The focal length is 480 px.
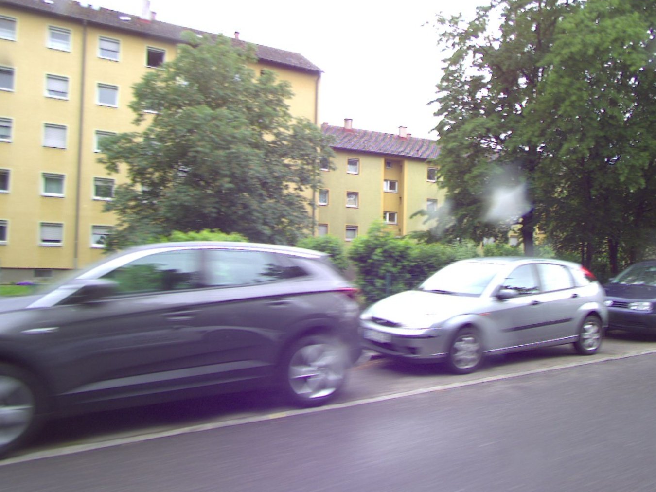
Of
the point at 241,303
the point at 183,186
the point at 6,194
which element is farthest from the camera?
the point at 6,194

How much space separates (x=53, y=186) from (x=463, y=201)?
23.4 meters

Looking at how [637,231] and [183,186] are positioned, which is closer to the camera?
[183,186]

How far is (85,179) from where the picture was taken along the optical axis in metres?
28.9

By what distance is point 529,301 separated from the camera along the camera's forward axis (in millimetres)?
6675

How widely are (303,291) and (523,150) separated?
14.5 metres

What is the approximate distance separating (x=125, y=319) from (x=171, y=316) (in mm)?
368

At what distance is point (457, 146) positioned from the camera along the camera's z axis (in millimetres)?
19092

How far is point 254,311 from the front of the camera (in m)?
4.46

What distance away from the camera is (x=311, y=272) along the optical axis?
498 centimetres

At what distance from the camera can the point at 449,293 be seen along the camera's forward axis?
20.5ft

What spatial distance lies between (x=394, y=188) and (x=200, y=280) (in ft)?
130

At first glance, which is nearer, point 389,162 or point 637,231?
point 637,231

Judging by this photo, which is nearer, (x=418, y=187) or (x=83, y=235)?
(x=83, y=235)

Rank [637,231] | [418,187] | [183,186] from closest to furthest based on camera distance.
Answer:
[183,186], [637,231], [418,187]

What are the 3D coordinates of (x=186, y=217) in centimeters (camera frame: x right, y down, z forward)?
(-552, -109, 1895)

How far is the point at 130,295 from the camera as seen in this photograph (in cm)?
403

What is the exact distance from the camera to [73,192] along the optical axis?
28.7 meters

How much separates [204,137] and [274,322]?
15.9 m

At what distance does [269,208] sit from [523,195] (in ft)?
32.0

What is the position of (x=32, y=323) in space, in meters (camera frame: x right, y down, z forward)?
(-2.19, 0.55, 3.63)

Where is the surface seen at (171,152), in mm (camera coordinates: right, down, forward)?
(-6391, -3684, 19896)

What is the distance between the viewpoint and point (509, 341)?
6.62 metres
